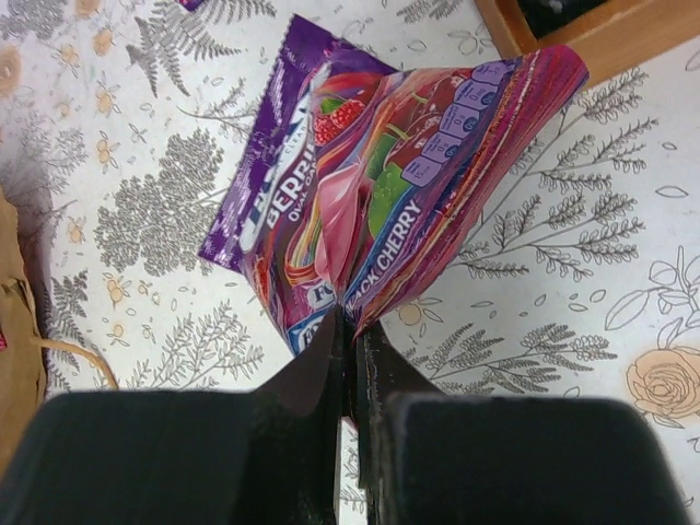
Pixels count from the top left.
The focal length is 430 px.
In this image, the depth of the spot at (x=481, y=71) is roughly 13cm.
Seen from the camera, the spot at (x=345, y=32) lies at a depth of 22cm.
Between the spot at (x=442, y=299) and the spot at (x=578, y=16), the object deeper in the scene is the spot at (x=442, y=299).
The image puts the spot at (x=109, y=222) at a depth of 29cm.
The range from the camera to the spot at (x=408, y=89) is 14cm.
